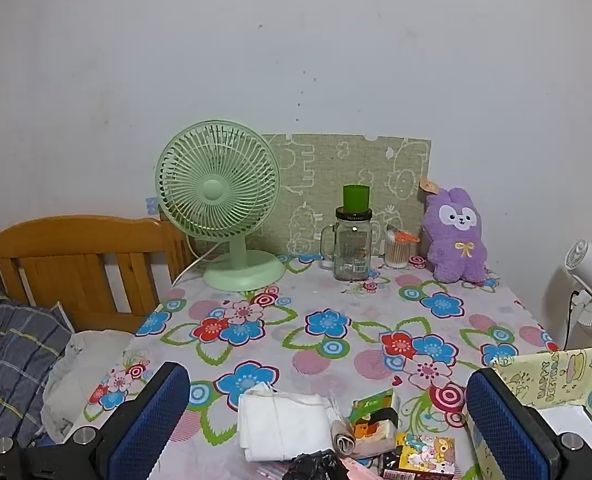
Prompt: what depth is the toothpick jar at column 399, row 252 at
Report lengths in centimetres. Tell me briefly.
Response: 70.3 cm or so.

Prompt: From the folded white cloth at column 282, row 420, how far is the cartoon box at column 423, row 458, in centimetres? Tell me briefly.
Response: Roughly 14.4 cm in a straight line.

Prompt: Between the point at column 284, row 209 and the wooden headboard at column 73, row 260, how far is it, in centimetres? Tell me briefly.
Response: Best guess: 64.0 cm.

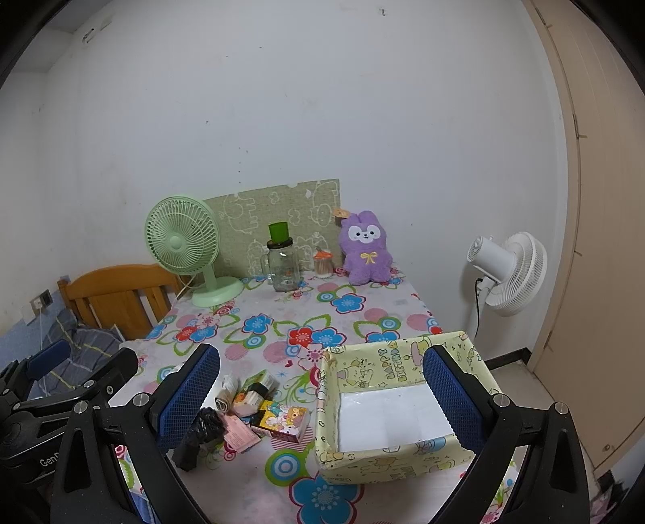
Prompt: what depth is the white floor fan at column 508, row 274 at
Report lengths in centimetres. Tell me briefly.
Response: 61.1 cm or so.

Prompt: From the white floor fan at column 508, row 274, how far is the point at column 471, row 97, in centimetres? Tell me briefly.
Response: Roughly 61.5 cm in a straight line.

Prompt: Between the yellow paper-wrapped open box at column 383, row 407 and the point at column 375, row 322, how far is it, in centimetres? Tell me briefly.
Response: Best guess: 22.6 cm.

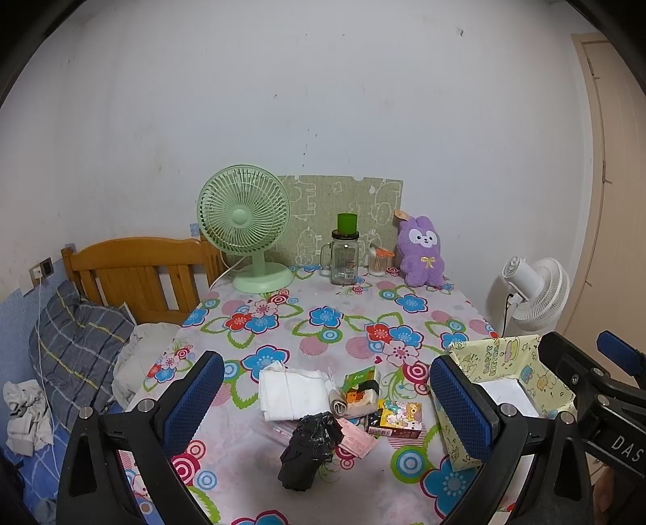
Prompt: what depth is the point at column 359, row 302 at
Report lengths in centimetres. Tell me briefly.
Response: 59.2 cm or so.

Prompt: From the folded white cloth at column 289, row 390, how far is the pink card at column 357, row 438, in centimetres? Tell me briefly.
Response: Roughly 10.8 cm in a straight line.

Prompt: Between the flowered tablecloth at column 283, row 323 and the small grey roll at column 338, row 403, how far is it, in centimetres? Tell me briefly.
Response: Best guess: 26.7 cm.

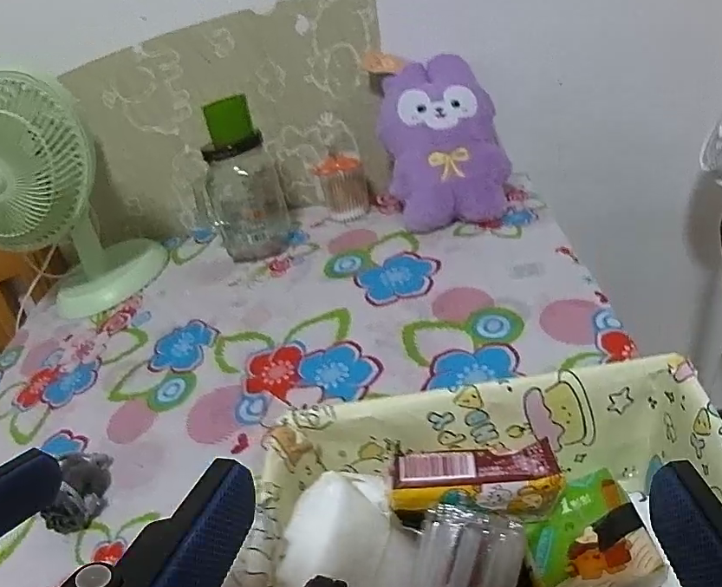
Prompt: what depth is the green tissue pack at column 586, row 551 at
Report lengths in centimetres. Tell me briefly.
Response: 20.4 cm or so.

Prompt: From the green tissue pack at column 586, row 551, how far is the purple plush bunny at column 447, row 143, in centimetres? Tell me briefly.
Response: Roughly 45.6 cm in a straight line.

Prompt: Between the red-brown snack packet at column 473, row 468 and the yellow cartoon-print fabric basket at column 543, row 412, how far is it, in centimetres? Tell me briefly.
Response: Best guess: 4.8 cm.

